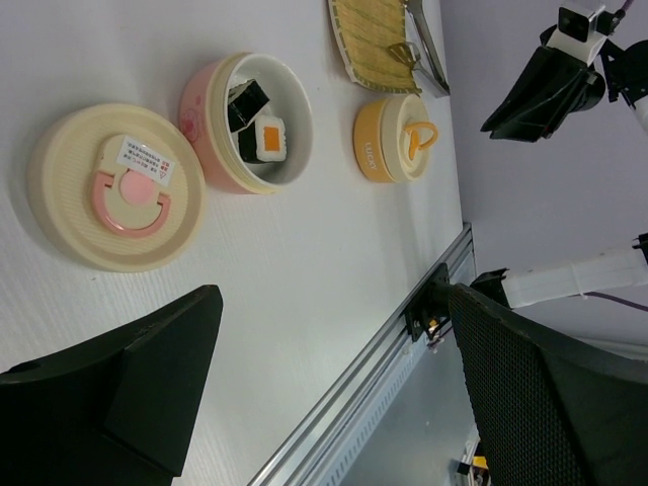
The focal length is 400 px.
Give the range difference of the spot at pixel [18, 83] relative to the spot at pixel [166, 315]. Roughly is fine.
118 mm.
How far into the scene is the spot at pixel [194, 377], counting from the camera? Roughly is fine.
124 mm.
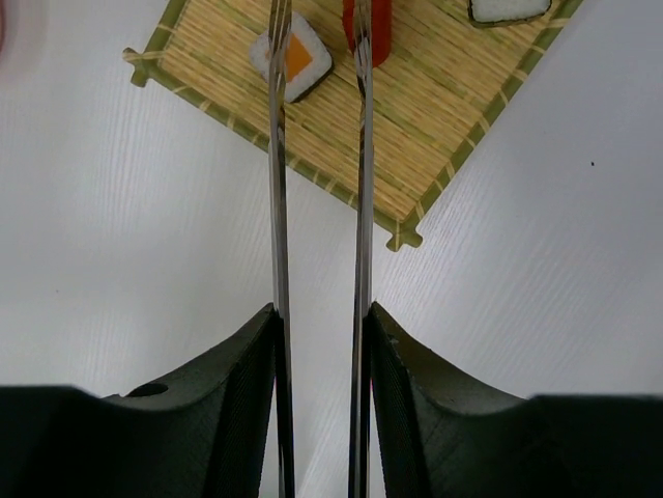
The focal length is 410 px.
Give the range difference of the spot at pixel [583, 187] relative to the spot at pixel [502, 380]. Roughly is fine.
-54 mm.
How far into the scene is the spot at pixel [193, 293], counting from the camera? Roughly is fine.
333 mm.
